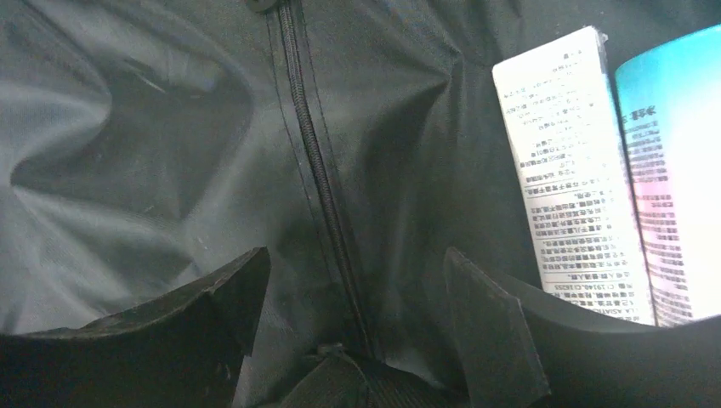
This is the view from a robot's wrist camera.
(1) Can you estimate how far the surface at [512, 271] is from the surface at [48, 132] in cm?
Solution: Estimated: 23.5 centimetres.
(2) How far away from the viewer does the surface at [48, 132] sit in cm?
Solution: About 18.7 centimetres from the camera.
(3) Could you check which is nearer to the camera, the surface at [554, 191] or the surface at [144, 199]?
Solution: The surface at [554, 191] is nearer the lens.
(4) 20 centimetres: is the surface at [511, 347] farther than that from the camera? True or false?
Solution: False
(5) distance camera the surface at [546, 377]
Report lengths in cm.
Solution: I'd estimate 6.8 centimetres.
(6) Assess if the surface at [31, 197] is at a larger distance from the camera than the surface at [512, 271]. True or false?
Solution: True
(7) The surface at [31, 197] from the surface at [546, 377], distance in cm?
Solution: Just about 24.5 centimetres.
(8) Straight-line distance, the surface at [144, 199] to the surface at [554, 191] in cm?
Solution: About 18.4 centimetres apart.
